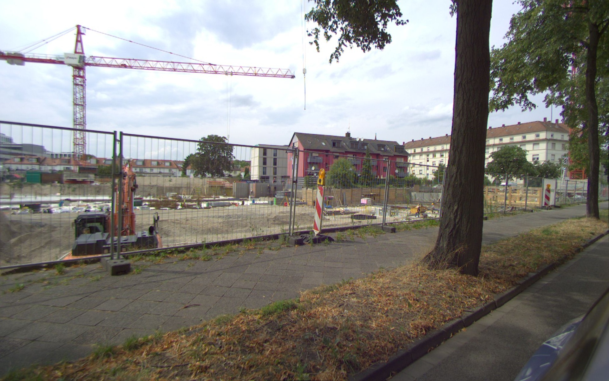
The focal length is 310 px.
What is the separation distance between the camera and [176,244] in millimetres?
21101

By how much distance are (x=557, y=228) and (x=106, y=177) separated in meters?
12.6

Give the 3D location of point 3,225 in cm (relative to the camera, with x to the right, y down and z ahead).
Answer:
(-1700, 210, 1800)

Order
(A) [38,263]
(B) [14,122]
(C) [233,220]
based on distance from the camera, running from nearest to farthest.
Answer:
(B) [14,122] < (A) [38,263] < (C) [233,220]

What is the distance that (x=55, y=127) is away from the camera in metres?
4.17

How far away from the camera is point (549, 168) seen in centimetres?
7108

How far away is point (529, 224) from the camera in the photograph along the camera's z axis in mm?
11408

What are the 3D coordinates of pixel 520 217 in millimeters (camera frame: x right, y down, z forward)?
(9750, 1283, 13970)

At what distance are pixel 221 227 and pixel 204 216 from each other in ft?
9.93

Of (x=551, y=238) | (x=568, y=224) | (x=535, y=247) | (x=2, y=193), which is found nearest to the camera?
(x=535, y=247)

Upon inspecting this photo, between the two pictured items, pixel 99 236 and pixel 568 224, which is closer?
pixel 99 236

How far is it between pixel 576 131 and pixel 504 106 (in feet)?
44.9

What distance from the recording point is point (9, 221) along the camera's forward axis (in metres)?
19.2

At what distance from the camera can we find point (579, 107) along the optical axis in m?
23.4

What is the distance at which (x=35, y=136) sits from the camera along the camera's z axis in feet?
13.2

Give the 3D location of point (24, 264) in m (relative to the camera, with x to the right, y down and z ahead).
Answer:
(-14.24, 3.86, 16.26)

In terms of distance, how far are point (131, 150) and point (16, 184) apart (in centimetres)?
8546

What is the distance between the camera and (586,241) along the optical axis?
8.40m

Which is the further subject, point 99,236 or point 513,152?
point 513,152

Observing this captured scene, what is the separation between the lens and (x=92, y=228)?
12051 mm

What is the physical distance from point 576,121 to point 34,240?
36.9 m

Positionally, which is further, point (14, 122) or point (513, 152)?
point (513, 152)

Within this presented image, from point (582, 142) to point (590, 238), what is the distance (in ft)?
60.3
